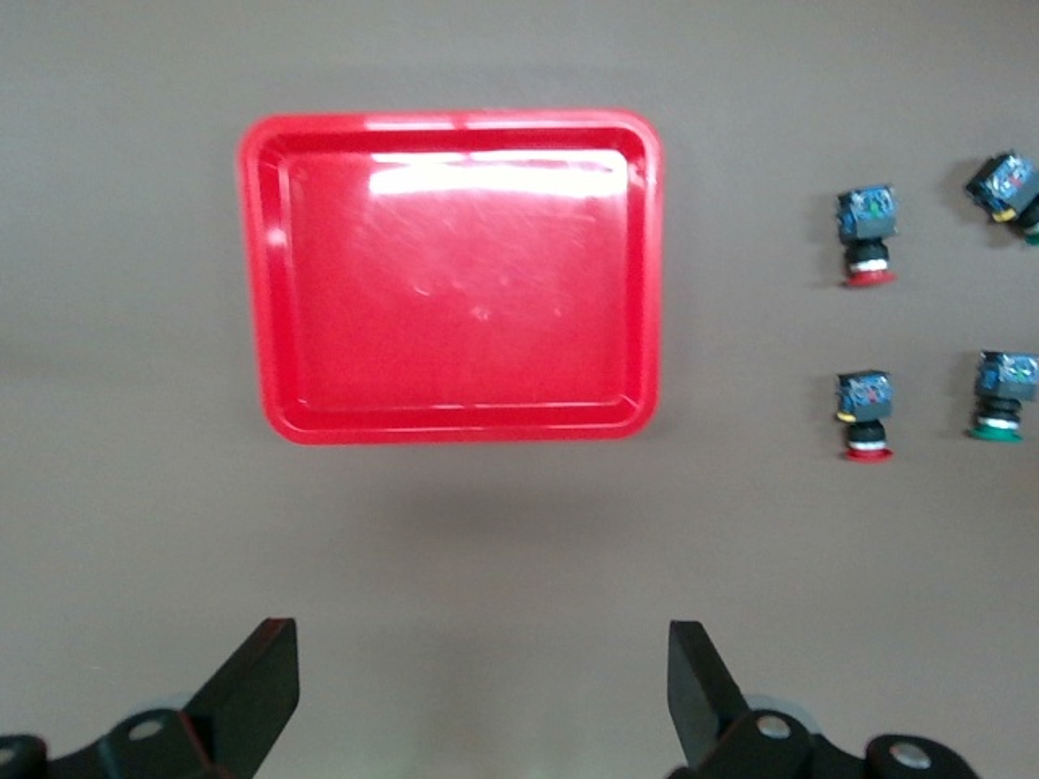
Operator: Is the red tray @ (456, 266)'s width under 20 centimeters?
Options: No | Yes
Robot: No
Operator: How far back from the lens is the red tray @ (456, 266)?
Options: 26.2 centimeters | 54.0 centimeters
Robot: 54.0 centimeters
